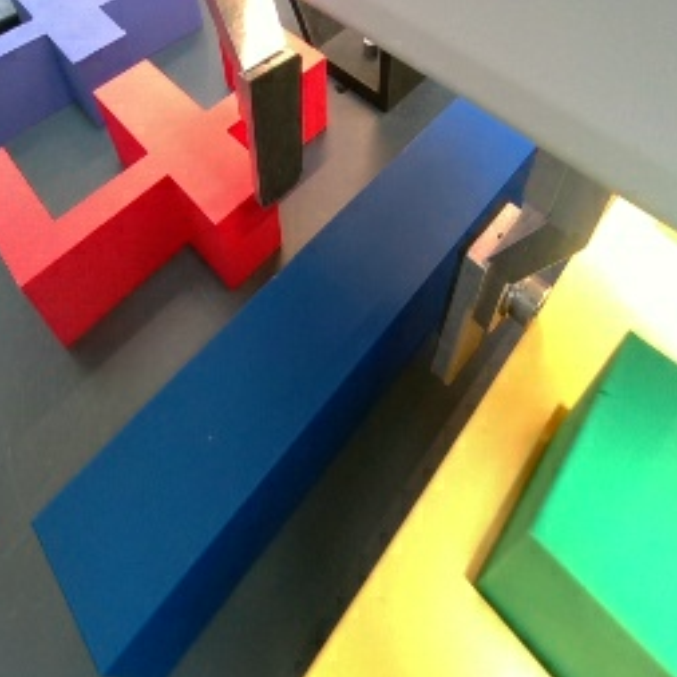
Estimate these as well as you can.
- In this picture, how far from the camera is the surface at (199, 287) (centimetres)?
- 18.2 cm
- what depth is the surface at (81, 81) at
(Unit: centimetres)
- 21.5 cm
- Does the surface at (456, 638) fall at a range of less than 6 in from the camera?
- yep
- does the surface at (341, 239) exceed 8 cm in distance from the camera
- yep
